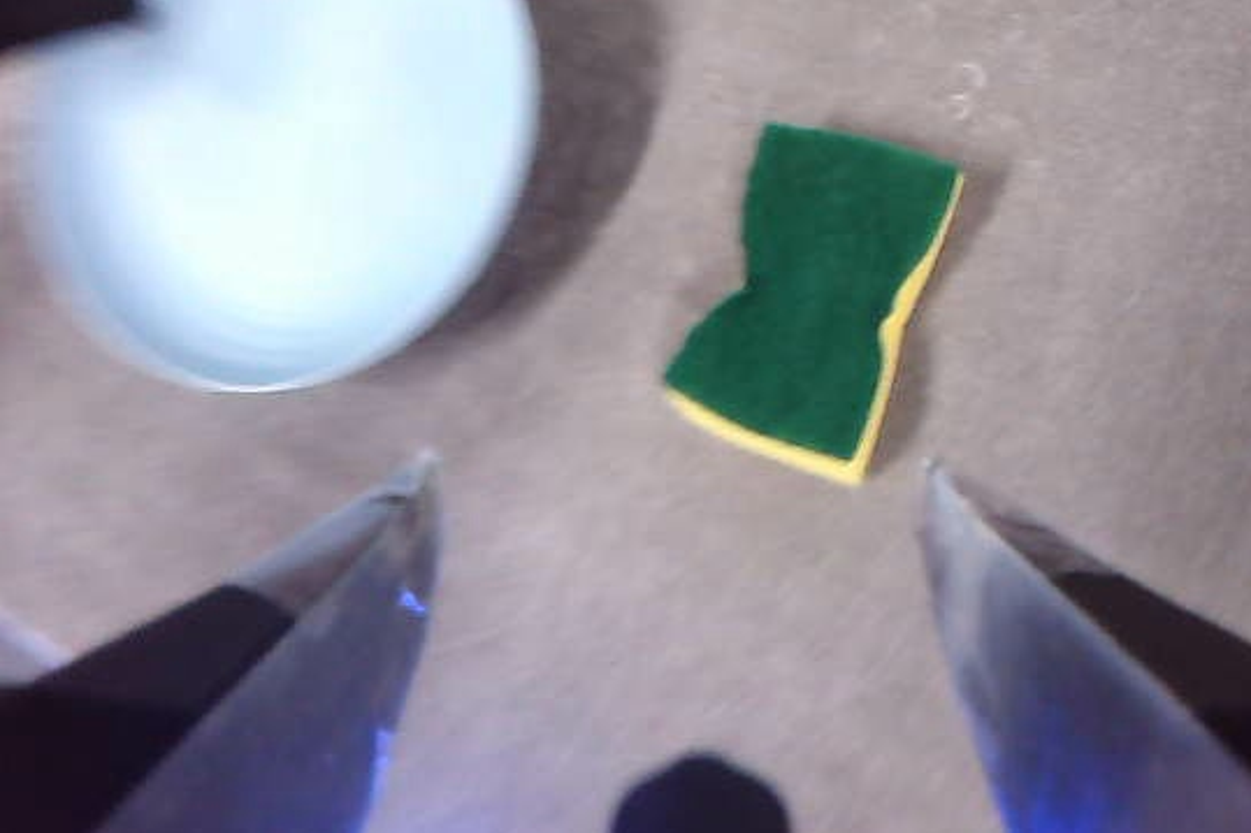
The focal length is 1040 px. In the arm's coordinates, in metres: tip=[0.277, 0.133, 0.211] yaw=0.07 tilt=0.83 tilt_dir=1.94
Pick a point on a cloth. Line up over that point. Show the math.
Cloth: pixel (818, 298)
Going straight down, the gripper lands at: (883, 641)
Gap right in the image ≈ -0.008 m
Gap up in the image ≈ 0.097 m
Image right, in the arm's axes = (cos(yaw), sin(yaw)) = (cos(0.07), sin(0.07)) = (0.998, 0.070)
Image up, in the arm's axes = (-sin(yaw), cos(yaw)) = (-0.070, 0.998)
Move = gap right × image right + gap up × image up = -0.008 × (0.998, 0.070) + 0.097 × (-0.070, 0.998) = (-0.015, 0.096) m
New position = tip + move = (0.277, 0.133) + (-0.015, 0.096) = (0.262, 0.229) m
Length of the move = √((-0.015)² + 0.096²) = 0.097 m
Already lined up (within 0.02 m)? 0.097 ≥ 0.02, so no
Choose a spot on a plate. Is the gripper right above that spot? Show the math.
Plate: pixel (275, 117)
Going straight down, the gripper lands at: (883, 641)
Gap right in the image ≈ -0.224 m
Gap up in the image ≈ 0.200 m
Image right, in the arm's axes = (cos(yaw), sin(yaw)) = (cos(0.07), sin(0.07)) = (0.998, 0.070)
Image up, in the arm's axes = (-sin(yaw), cos(yaw)) = (-0.070, 0.998)
Move = gap right × image right + gap up × image up = -0.224 × (0.998, 0.070) + 0.200 × (-0.070, 0.998) = (-0.238, 0.184) m
New position = tip + move = (0.277, 0.133) + (-0.238, 0.184) = (0.039, 0.317) m
Length of the move = √((-0.238)² + 0.184²) = 0.301 m
Lined up (within 0.02 m)? 0.301 ≥ 0.02, so no
